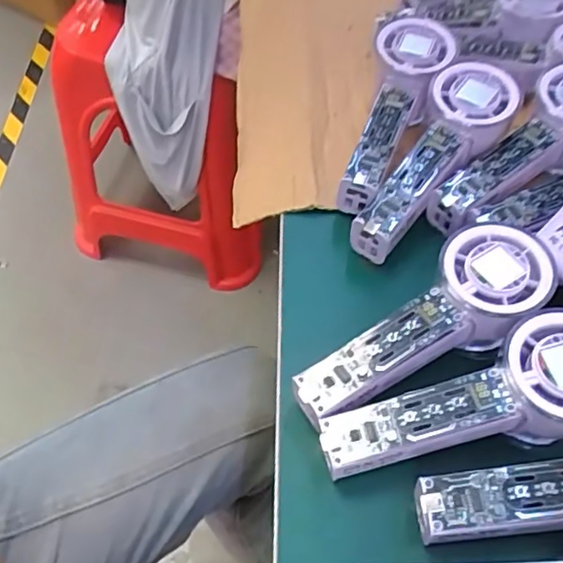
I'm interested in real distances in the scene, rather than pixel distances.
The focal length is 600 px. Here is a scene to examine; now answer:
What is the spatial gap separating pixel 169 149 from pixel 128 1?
235 mm

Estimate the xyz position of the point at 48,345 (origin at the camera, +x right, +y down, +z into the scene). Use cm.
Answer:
(-54.1, 14.8, 139.6)

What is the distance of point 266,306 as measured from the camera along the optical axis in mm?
1279

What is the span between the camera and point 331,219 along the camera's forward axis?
16.03 inches

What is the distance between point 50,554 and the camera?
443mm

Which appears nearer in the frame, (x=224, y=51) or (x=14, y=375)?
(x=224, y=51)

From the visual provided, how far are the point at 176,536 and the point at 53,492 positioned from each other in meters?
0.120

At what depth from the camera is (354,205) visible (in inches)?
15.57

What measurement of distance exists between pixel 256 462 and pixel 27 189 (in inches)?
42.01

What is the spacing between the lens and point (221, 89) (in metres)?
0.952

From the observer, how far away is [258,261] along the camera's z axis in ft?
4.004

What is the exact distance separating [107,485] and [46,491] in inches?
1.75

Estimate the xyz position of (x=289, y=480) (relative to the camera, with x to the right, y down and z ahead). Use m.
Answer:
(0.004, 0.107, 0.322)

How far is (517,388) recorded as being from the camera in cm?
28.7

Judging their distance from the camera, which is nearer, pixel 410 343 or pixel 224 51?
pixel 410 343

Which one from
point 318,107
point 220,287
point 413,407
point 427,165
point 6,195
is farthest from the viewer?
point 6,195

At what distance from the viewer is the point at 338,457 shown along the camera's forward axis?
0.283 metres

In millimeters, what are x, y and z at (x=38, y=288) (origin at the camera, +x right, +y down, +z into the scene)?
(-548, 16, 1361)

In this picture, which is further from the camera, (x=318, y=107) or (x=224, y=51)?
(x=224, y=51)

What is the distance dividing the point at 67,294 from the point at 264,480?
0.917m

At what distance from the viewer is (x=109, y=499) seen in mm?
462

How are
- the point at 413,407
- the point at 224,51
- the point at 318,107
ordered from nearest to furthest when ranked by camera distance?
the point at 413,407
the point at 318,107
the point at 224,51
